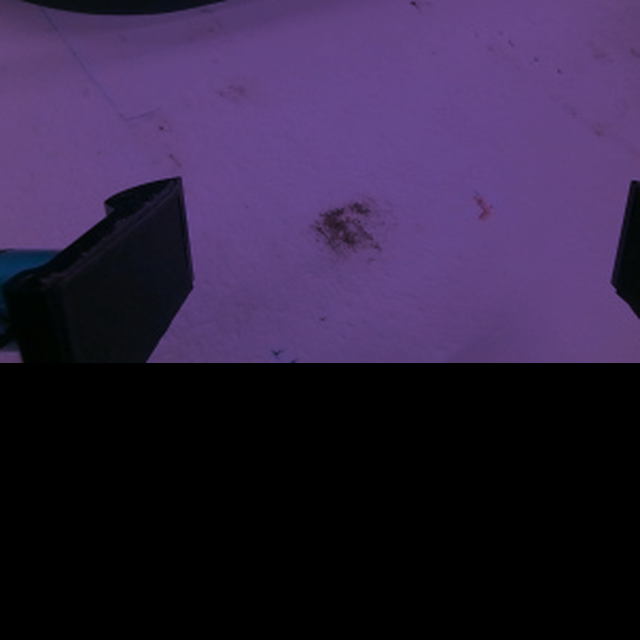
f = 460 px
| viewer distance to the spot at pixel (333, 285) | 0.15 m |
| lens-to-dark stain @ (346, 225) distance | 0.16 m |
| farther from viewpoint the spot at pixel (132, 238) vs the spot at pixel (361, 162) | The spot at pixel (361, 162) |
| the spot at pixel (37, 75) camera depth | 0.18 m |
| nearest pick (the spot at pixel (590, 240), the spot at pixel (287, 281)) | The spot at pixel (287, 281) |
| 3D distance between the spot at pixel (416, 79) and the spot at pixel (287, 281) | 0.12 m |
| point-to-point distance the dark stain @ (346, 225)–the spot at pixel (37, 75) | 0.13 m |
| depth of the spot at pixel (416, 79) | 0.22 m |
